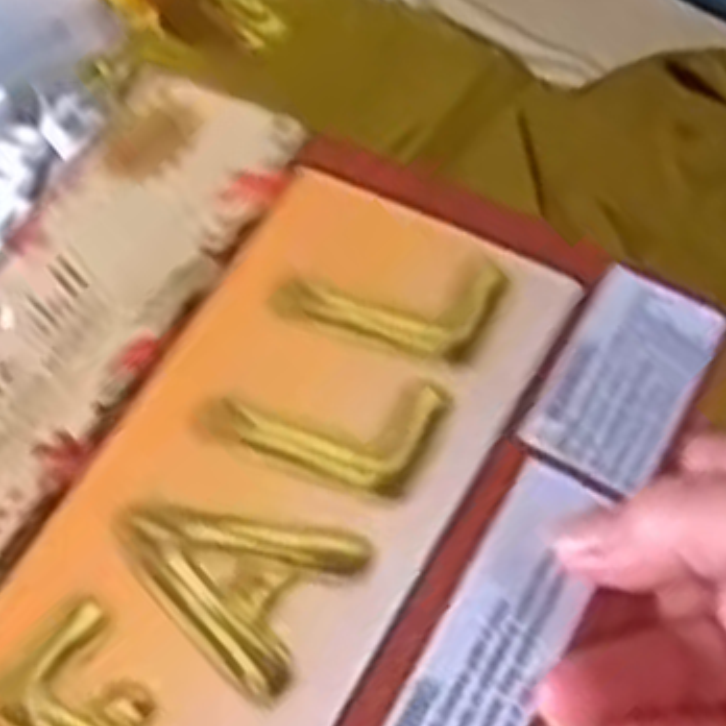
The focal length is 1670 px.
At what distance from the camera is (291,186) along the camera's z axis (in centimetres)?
40.7

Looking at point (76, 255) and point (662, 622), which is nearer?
point (662, 622)

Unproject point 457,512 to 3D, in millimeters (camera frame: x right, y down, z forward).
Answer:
(20, 31, 356)

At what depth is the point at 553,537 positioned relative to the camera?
0.353 m

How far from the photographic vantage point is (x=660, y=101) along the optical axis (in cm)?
59.8

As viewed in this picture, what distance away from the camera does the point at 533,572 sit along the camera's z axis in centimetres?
34.8

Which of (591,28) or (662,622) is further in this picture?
(591,28)

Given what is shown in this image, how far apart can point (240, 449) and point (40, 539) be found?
4.7cm

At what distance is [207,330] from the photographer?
38.1 centimetres

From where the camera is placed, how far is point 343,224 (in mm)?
400

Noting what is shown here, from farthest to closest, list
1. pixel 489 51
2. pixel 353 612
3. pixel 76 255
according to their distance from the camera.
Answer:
pixel 489 51 → pixel 76 255 → pixel 353 612

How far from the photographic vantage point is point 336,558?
1.133 feet

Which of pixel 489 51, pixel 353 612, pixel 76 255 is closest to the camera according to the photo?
pixel 353 612

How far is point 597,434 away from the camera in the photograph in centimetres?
37.0

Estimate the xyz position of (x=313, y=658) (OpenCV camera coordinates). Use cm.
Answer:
(-1.0, 5.8, 33.3)

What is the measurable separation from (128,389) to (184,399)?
0.013 metres

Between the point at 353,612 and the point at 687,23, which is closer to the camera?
the point at 353,612

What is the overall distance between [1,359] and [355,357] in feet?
0.265

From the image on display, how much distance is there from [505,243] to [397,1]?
267 mm

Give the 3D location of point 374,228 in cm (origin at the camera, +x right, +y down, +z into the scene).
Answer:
(0.3, -3.2, 39.9)

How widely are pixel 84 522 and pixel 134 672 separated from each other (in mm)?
37

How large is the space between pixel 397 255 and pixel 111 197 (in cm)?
7.2

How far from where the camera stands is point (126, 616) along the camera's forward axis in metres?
0.337
